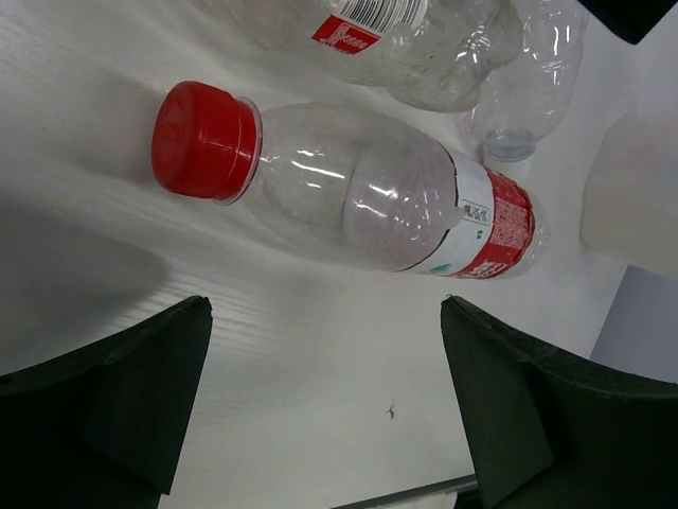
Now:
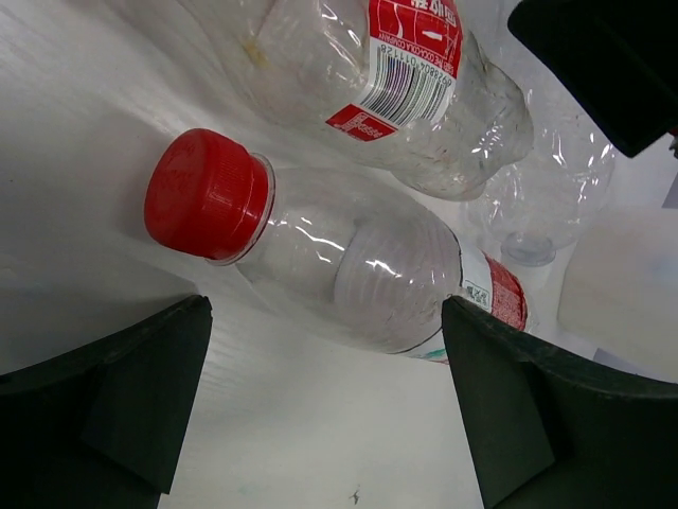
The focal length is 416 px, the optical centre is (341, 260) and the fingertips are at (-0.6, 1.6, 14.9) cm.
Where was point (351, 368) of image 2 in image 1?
[367, 292]
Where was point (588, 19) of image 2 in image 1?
out of view
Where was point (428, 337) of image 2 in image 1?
[429, 253]
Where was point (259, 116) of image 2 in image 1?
[250, 43]
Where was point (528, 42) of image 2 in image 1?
out of view
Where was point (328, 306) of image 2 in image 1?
[337, 234]
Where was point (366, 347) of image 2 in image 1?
[374, 267]
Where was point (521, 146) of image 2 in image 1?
[511, 47]
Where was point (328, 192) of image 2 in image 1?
[317, 126]
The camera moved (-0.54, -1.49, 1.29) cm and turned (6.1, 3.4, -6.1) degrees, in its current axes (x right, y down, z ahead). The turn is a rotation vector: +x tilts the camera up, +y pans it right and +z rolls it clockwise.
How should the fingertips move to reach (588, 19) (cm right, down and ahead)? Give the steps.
In image 1: out of view, so can't triangulate
Depth ≈ 15.5 cm
Right of the camera ≈ 9.3 cm
Down from the camera ≈ -9.1 cm
From the fingertips = (right, down, depth) - fingertips = (9.3, -9.1, 15.5) - (-0.6, 1.6, 14.9) = (9.9, -10.7, 0.6) cm
Between the fingers? no
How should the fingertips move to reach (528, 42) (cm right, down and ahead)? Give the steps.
In image 1: out of view, so can't triangulate
Depth ≈ 17.4 cm
Right of the camera = (x - centre x) * depth / focal length = (528 - 341) * 17.4 / 416 = 7.8 cm
Down from the camera = (y - centre y) * depth / focal length = (42 - 260) * 17.4 / 416 = -9.1 cm
From the fingertips = (right, down, depth) - fingertips = (7.8, -9.1, 17.4) - (-0.6, 1.6, 14.9) = (8.4, -10.7, 2.5) cm
Between the fingers? no
